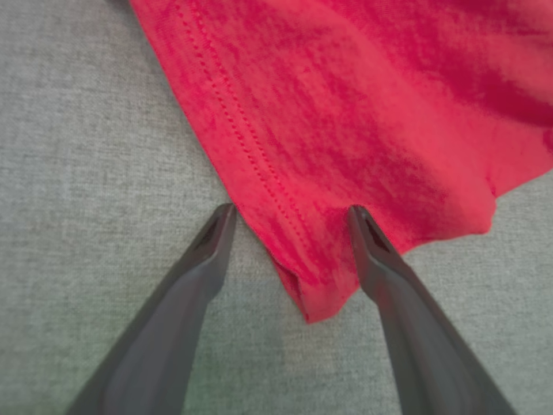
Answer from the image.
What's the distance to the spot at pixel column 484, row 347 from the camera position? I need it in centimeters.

11.3 centimeters.

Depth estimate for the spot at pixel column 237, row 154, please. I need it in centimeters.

9.8 centimeters.

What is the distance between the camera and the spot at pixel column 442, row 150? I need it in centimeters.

10.1 centimeters.

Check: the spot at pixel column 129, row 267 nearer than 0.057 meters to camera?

No.

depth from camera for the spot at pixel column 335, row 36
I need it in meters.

0.093 meters.

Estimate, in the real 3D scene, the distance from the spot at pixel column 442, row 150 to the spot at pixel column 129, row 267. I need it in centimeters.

11.4 centimeters.

